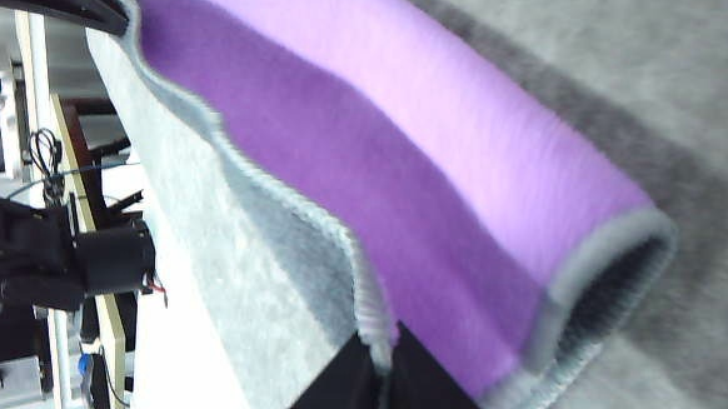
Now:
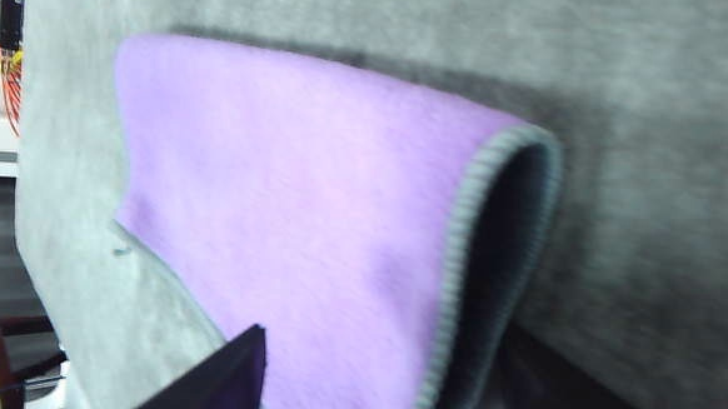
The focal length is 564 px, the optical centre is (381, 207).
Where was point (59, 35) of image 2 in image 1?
out of view
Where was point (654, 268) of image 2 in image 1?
[724, 384]
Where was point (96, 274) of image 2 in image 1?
[172, 116]
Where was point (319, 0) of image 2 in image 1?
out of view
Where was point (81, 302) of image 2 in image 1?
[158, 134]
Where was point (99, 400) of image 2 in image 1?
[179, 229]
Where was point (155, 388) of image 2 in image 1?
[232, 245]
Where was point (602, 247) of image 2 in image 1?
[680, 342]
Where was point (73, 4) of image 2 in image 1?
out of view
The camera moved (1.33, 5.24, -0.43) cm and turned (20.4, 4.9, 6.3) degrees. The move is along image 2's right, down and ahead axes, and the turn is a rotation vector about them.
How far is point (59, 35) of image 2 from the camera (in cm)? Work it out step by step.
In image 1: out of view, so can't triangulate
Depth ≈ 52.5 cm
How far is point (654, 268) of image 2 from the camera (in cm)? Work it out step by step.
In image 1: (724, 384)
Lens distortion: small
Without the rotation = (724, 384) rotated by (-20.4, -4.9, -6.3) degrees = (747, 580)
Parallax in y = 580 - 268 = 312 px
Pixels from centre = 580 - 207 = 373 px
Depth = (focal length * move down - pixels from centre * move ahead) / parallax = (564 * 5.24 - 373 * (-0.43)) / 312 = (2955.36 - (-160.39)) / 312 = 3115.75 / 312 = 10.0 cm
